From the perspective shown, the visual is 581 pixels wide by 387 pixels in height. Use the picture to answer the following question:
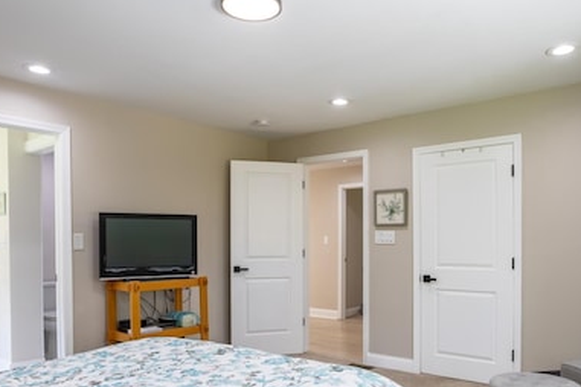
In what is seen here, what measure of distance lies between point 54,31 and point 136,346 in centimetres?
173

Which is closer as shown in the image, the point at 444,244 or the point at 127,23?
the point at 127,23

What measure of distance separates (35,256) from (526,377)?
4305mm

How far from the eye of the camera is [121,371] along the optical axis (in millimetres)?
1813

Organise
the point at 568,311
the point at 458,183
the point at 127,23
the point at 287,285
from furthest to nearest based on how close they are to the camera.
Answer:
the point at 287,285 > the point at 458,183 > the point at 568,311 > the point at 127,23

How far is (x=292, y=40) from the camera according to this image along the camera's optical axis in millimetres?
2752

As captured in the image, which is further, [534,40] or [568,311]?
[568,311]

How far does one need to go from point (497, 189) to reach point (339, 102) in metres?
1.47

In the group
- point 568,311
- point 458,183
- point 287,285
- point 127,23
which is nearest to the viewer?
point 127,23

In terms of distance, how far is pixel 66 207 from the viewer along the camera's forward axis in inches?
147

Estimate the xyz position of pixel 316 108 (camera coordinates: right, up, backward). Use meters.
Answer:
(0.23, 0.72, -4.14)

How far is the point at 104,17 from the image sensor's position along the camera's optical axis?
2525mm

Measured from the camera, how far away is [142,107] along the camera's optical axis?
420cm

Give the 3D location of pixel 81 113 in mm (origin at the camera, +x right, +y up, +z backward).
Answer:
(-1619, 608, -3863)

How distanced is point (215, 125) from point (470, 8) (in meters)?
2.94

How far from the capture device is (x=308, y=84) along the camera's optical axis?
350 centimetres

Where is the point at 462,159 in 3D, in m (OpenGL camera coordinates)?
(1.46, 0.28, -3.95)

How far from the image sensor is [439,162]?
4082mm

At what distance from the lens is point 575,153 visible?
3403 millimetres

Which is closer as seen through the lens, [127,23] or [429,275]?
[127,23]

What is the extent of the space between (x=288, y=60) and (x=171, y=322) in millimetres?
2374

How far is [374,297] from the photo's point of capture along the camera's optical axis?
4390mm

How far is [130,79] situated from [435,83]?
2165 mm
